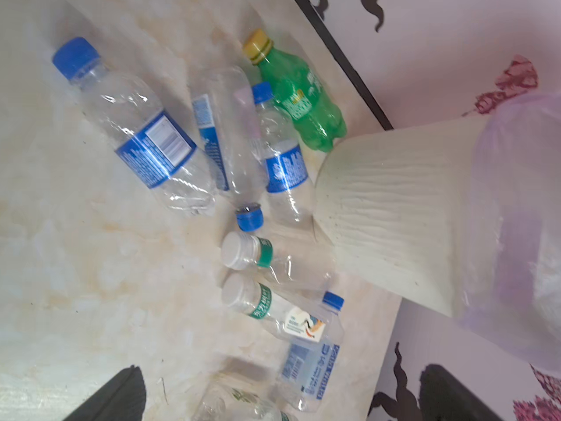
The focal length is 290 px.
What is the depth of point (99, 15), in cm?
25.2
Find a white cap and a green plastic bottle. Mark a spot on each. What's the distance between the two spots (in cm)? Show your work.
White cap: at (241, 248), depth ≈ 32.6 cm
Green plastic bottle: at (302, 99), depth ≈ 34.4 cm
Difference in the image plane ≈ 17.5 cm
Depth difference = 34.4 − 32.6 = 1.8 cm
Total distance = √(difference in the image plane² + depth difference²) = √(17.5² + 1.8²) = 17.6 cm
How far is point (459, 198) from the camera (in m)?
0.290
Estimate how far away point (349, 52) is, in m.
0.495
